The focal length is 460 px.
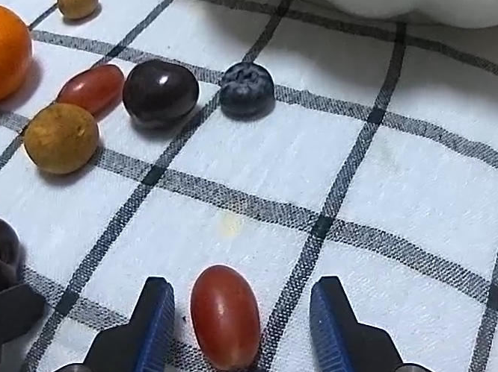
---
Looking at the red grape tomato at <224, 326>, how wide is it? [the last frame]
1.8 cm
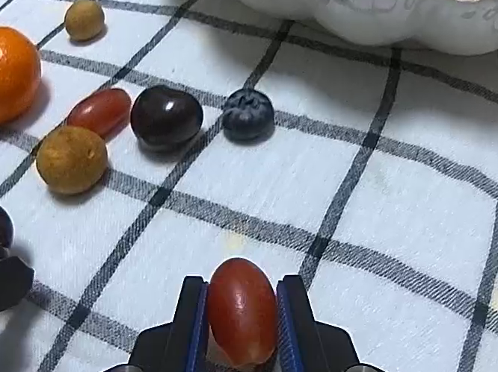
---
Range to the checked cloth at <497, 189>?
16.6 cm
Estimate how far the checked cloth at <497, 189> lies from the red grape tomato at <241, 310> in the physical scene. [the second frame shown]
11.8 cm
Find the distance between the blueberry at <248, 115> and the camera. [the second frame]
17.9 cm
